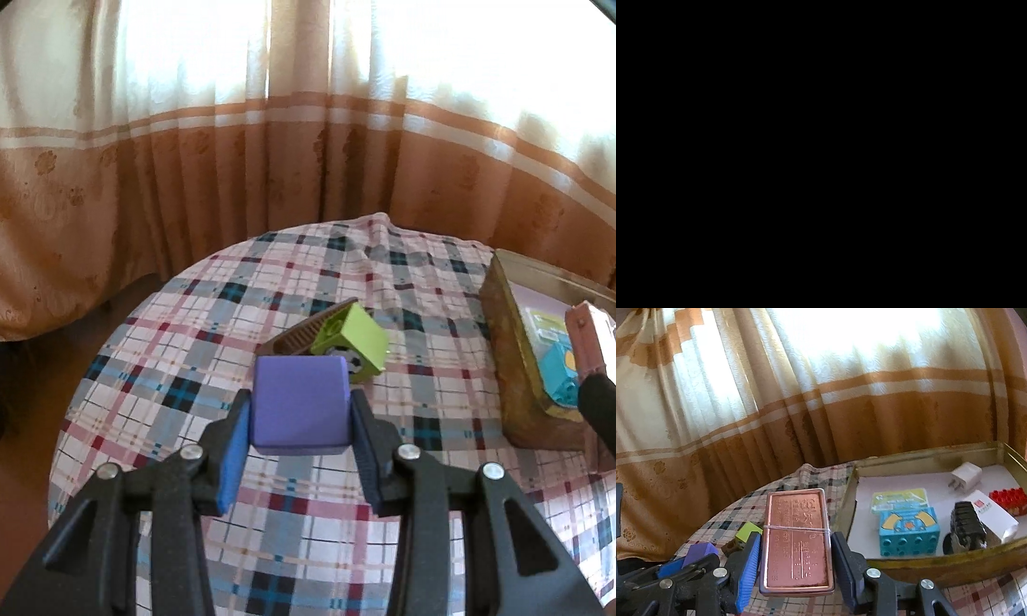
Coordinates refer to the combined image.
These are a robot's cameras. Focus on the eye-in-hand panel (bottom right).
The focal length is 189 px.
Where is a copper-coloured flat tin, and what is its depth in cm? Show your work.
Location: (797, 537)
Opposite edges: (762, 546), (830, 541)
Size in pixels = √((830 − 762)² + (546 − 541)²) = 68 px
Real size ≈ 4.1 cm
Depth = focal length × real size / size in pixels = 189 × 4.1 / 68 = 11.4 cm
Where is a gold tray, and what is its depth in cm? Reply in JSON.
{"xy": [909, 565], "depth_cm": 11.6}
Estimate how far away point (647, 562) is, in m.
0.755
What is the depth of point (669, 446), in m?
0.987
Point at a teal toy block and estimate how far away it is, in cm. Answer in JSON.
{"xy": [909, 536], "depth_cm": 14.9}
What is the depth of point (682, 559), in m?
0.186
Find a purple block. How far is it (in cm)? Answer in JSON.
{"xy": [699, 551], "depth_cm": 18.8}
